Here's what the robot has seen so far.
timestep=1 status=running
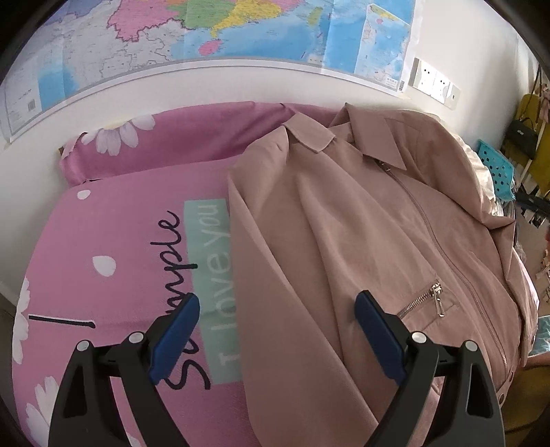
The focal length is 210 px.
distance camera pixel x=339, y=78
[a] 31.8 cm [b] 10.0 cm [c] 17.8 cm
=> a
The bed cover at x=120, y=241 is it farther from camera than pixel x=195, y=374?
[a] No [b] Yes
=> b
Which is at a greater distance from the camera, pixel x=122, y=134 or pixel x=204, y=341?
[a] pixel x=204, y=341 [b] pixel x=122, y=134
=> b
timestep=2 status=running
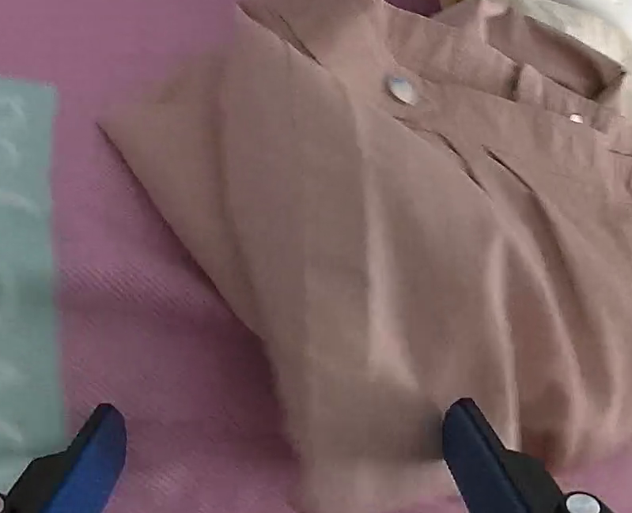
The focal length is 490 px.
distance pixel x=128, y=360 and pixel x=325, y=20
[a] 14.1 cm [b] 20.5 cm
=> a
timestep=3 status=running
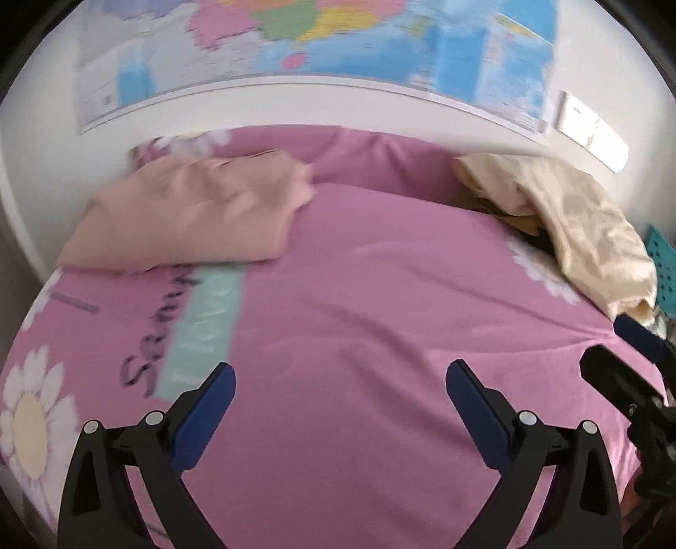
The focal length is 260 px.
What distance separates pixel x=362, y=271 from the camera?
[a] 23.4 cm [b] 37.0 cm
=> a
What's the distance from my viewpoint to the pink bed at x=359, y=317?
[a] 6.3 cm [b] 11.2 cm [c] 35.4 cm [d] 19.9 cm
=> d
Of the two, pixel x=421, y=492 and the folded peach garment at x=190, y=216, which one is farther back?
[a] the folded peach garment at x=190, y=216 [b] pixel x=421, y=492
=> a
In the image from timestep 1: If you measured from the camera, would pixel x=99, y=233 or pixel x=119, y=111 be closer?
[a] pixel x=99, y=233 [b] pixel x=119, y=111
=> a
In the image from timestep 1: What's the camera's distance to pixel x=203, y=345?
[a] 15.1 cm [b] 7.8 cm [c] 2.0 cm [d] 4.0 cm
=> a
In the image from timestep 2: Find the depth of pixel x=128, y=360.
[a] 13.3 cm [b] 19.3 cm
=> a
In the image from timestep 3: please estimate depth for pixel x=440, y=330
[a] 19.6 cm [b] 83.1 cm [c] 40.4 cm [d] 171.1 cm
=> a
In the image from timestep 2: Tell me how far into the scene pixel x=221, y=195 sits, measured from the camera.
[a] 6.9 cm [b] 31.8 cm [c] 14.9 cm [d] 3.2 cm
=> c
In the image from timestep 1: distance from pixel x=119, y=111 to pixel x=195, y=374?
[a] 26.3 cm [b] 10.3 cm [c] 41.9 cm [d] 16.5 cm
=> c
